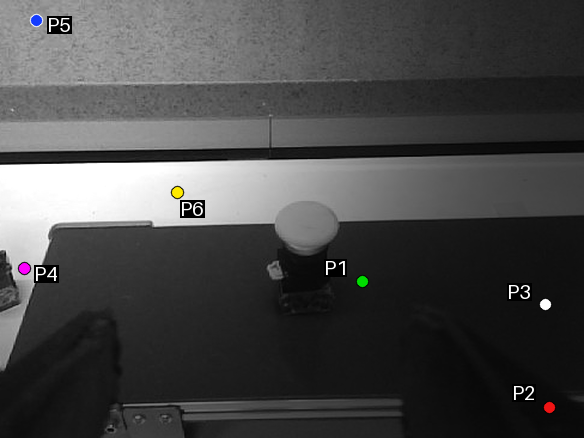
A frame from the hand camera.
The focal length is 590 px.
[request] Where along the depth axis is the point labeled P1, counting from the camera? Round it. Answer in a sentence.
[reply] It's roughly 41 centimeters from the lens.
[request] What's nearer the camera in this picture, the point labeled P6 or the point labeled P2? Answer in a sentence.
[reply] The point labeled P2 is the nearer one.
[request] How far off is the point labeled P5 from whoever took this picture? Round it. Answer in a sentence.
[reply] I'd say 63 centimeters.
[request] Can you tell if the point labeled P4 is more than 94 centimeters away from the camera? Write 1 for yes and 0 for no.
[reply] 0
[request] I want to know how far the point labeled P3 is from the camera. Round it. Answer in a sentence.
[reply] It's roughly 40 centimeters from the lens.
